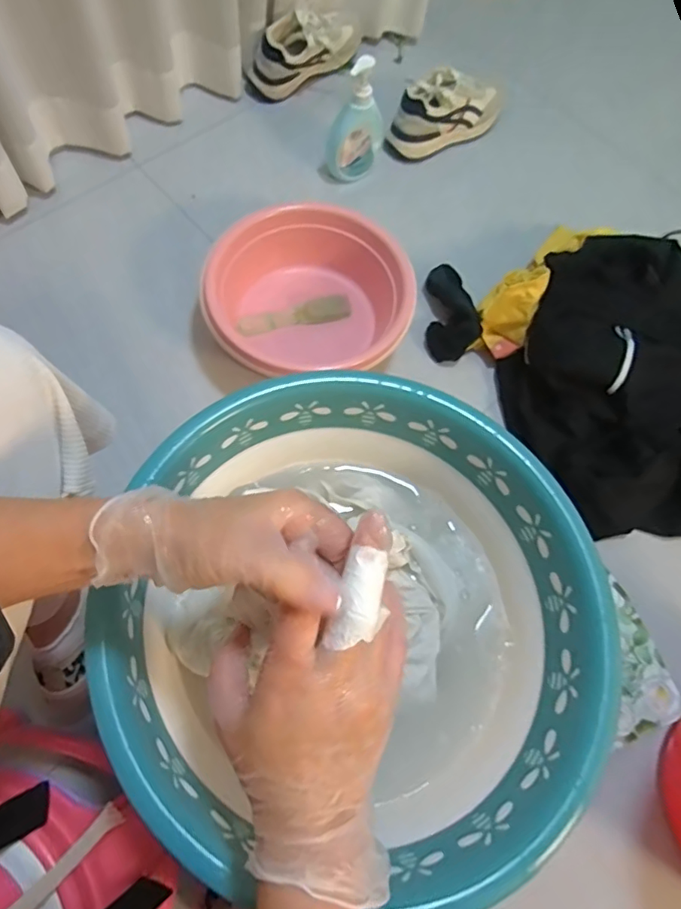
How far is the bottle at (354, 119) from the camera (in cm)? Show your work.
Edge pixels: (374, 57), (333, 179)
Real span parallel to the image plane ≈ 23.2 cm
Span in pixels = sqrt((374 - 333)^2 + (179 - 57)^2) = 129 px
Focal length ≈ 550 px
Distance from the camera = focal length * real span / span in pixels = 550 * 23.2 / 129 = 98.9 cm
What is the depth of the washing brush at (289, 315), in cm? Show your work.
Edge pixels: (237, 326), (351, 305)
Real span parallel to the image plane ≈ 19.0 cm
Span in pixels = sqrt((351 - 237)^2 + (326 - 305)^2) = 116 px
Distance from the camera = focal length * real span / span in pixels = 550 * 19.0 / 116 = 90.1 cm
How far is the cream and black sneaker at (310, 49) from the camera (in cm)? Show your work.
Edge pixels: (247, 82), (355, 24)
Real span parallel to the image plane ≈ 25.3 cm
Span in pixels = sqrt((355 - 247)^2 + (82 - 24)^2) = 123 px
Distance from the camera = focal length * real span / span in pixels = 550 * 25.3 / 123 = 113.1 cm
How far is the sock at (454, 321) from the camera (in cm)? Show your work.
Edge pixels: (447, 264), (448, 363)
Real span parallel to the image plane ≈ 16.8 cm
Span in pixels = sqrt((448 - 447)^2 + (363 - 264)^2) = 99 px
Distance from the camera = focal length * real span / span in pixels = 550 * 16.8 / 99 = 93.3 cm
